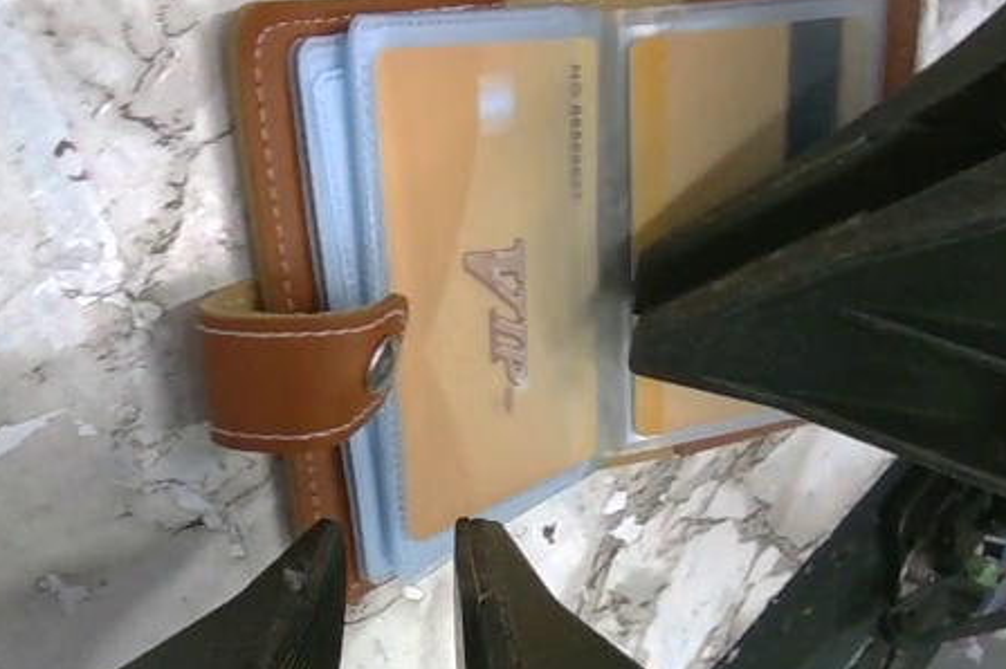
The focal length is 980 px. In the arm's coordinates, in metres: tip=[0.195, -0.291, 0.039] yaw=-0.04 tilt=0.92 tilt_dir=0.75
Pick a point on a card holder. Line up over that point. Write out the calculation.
Card holder: pixel (349, 367)
Where the gripper would land: (304, 498)
Offset right in the picture: about -0.002 m
Offset up in the picture: about 0.026 m
Picture right, in the arm's axes = (cos(yaw), sin(yaw)) = (cos(-0.04), sin(-0.04)) = (0.999, -0.040)
Picture up, in the arm's axes = (-sin(yaw), cos(yaw)) = (0.040, 0.999)
Move = offset right * picture right + offset up * picture up = -0.002 * (0.999, -0.040) + 0.026 * (0.040, 0.999) = (-0.001, 0.026) m
Goal = tip + move = (0.195, -0.291) + (-0.001, 0.026) = (0.194, -0.265) m
Length of the move = sqrt((-0.001)^2 + 0.026^2) = 0.026 m
Lined up already (within 0.02 m)? 0.026 >= 0.02, so no
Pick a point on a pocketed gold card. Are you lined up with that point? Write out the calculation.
Pocketed gold card: pixel (488, 104)
Where the gripper would land: (304, 498)
Offset right in the picture: about 0.035 m
Offset up in the picture: about 0.065 m
Picture right, in the arm's axes = (cos(yaw), sin(yaw)) = (cos(-0.04), sin(-0.04)) = (0.999, -0.040)
Picture up, in the arm's axes = (-sin(yaw), cos(yaw)) = (0.040, 0.999)
Move = offset right * picture right + offset up * picture up = 0.035 * (0.999, -0.040) + 0.065 * (0.040, 0.999) = (0.038, 0.064) m
Goal = tip + move = (0.195, -0.291) + (0.038, 0.064) = (0.233, -0.227) m
Length of the move = sqrt(0.038^2 + 0.064^2) = 0.074 m
Lined up (within 0.02 m)? 0.074 >= 0.02, so no
